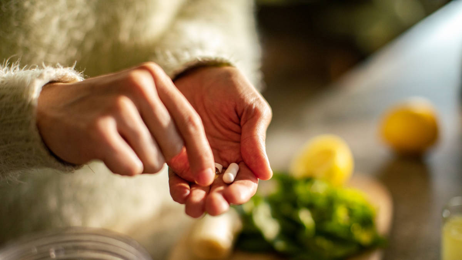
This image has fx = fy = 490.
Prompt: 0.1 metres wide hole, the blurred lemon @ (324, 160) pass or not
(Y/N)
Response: Y

